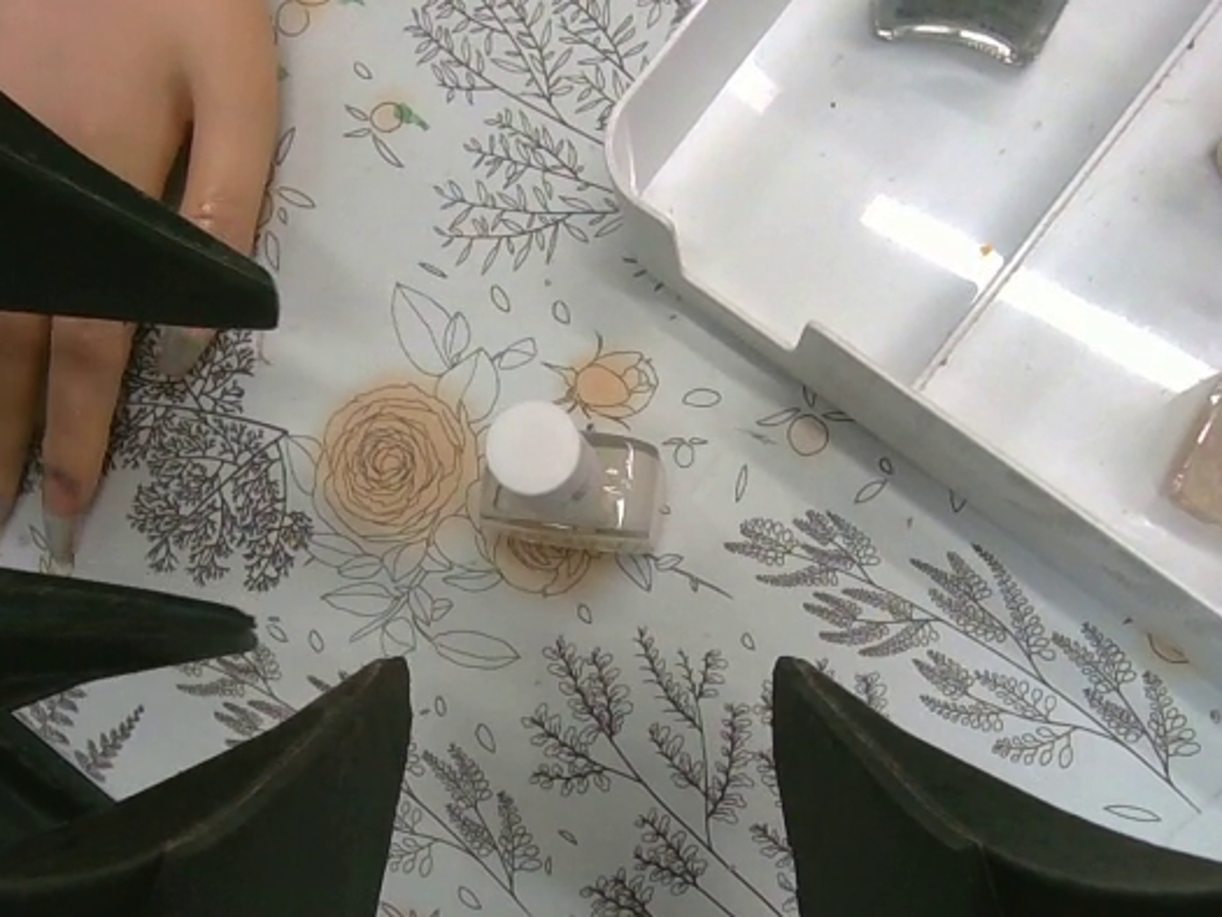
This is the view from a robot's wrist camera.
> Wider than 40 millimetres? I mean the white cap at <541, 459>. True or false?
false
